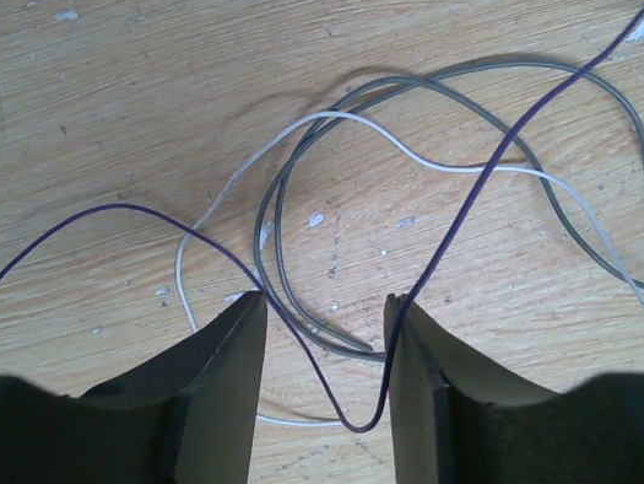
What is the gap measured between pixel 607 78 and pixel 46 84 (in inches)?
9.06

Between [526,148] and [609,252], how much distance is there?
2.62 inches

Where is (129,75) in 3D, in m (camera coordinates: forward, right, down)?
(0.190, -0.076, -0.066)

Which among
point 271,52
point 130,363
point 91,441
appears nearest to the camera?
point 91,441

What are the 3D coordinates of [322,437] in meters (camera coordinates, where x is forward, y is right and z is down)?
(0.236, 0.000, 0.097)

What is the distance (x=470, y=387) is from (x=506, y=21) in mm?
172

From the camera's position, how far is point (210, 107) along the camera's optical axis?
195mm

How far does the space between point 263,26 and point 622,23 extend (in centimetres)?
14.7

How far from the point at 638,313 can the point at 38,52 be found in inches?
11.37

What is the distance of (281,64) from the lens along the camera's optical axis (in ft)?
0.63

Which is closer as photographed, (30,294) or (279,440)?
(30,294)

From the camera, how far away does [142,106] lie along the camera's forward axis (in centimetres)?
19.3

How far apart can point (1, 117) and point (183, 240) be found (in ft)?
0.28

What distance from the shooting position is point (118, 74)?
0.19 meters

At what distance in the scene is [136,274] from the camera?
0.21 m

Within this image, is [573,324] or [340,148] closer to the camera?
[340,148]

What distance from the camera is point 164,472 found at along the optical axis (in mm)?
60

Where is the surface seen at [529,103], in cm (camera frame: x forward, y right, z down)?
(20.3, 8.8, -5.8)

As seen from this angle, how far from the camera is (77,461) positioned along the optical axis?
4.6 centimetres

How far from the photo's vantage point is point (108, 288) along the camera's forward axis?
0.21 m

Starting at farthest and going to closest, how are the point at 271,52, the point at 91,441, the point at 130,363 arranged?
the point at 130,363 → the point at 271,52 → the point at 91,441

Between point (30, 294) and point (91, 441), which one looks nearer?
point (91, 441)

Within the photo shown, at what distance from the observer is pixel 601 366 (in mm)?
237
